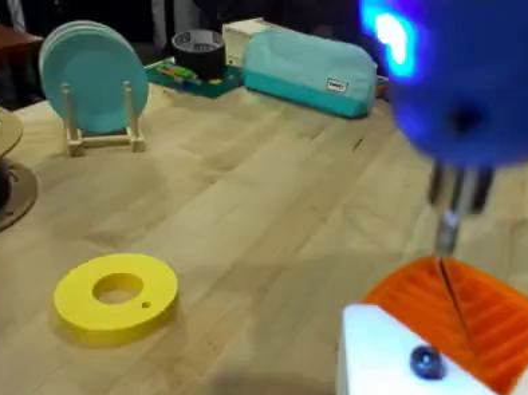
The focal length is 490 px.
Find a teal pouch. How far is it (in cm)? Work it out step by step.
Position in the image: (307, 68)
Edge pixels: (246, 55), (374, 87)
Apparent span = √((374 − 246)² + (87 − 55)²) = 132 px
Real span ≈ 21.9 cm
Distance from the camera = focal length × real span ÷ apparent span = 490 × 21.9 ÷ 132 = 81.3 cm
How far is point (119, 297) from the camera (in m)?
0.39
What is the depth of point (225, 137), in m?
0.66
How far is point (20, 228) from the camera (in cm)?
44.9
